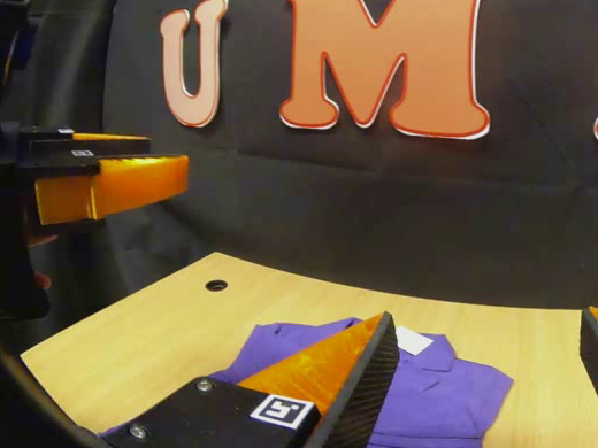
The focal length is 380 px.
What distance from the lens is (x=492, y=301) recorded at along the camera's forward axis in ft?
2.034

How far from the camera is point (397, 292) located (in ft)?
2.381

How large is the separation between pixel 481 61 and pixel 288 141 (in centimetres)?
35.9

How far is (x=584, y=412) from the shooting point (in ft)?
1.062

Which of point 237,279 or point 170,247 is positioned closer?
point 237,279

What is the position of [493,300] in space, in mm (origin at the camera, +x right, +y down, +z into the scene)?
(349, 177, 617)

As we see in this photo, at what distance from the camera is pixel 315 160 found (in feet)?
2.049

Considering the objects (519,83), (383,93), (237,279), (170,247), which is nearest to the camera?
(519,83)

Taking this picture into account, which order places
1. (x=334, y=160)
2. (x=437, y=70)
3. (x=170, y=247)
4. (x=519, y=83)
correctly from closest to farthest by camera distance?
1. (x=519, y=83)
2. (x=437, y=70)
3. (x=334, y=160)
4. (x=170, y=247)

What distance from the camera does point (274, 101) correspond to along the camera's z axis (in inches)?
24.02

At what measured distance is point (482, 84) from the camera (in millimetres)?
403

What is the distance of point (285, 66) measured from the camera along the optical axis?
0.562m

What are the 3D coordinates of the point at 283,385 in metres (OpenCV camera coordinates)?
(-0.011, 0.058, 0.112)

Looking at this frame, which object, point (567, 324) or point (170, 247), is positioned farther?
point (170, 247)

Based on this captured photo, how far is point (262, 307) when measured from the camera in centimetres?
73.5

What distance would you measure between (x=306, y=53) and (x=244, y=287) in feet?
1.804

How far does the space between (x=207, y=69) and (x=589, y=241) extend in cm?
78.6

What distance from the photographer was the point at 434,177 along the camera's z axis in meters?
0.521

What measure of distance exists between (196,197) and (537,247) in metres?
0.745

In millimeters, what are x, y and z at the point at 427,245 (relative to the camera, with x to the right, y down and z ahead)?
(218, 44, 609)

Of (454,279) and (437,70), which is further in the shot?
(454,279)

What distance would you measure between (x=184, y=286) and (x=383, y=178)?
0.546 metres

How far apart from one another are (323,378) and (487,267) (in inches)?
21.95
